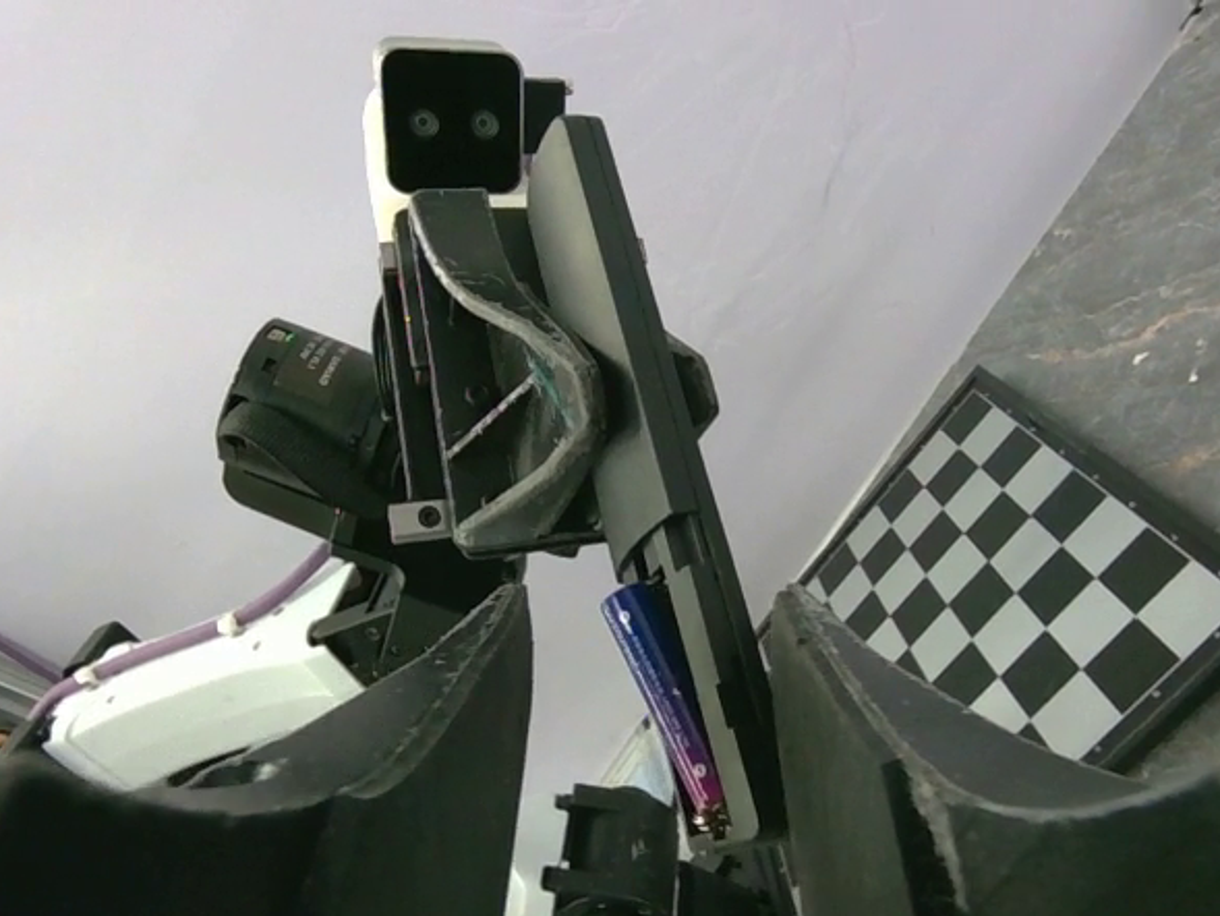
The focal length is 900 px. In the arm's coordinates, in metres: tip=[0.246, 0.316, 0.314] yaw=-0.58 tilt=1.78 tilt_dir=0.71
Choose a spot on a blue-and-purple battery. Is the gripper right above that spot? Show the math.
Blue-and-purple battery: pixel (643, 631)
Going straight down, the gripper lands at: (695, 627)
Gap right in the picture ≈ -0.011 m
Gap up in the picture ≈ 0.007 m
Picture right, in the arm's axes = (cos(yaw), sin(yaw)) = (cos(-0.58), sin(-0.58)) = (0.836, -0.548)
Picture up, in the arm's axes = (-sin(yaw), cos(yaw)) = (0.548, 0.836)
Move = gap right × picture right + gap up × picture up = -0.011 × (0.836, -0.548) + 0.007 × (0.548, 0.836) = (-0.005, 0.012) m
Goal = tip + move = (0.246, 0.316) + (-0.005, 0.012) = (0.241, 0.328) m
Distance to move = √((-0.005)² + 0.012²) = 0.013 m
Lined up (within 0.02 m)? 0.013 < 0.02, so yes
